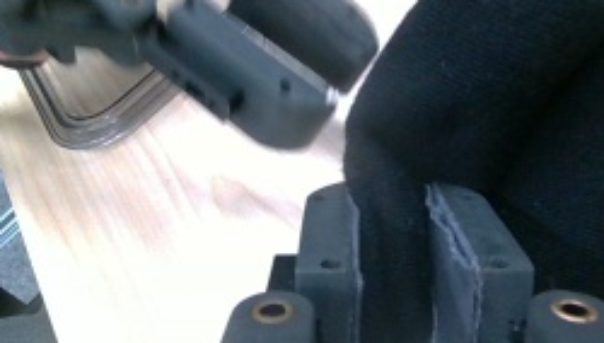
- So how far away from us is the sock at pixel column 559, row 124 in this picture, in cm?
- 8.4 centimeters
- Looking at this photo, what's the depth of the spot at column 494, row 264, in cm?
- 6.7 centimeters
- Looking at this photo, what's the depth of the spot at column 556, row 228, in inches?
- 3.2 inches
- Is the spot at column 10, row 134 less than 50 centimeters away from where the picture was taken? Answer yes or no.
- yes
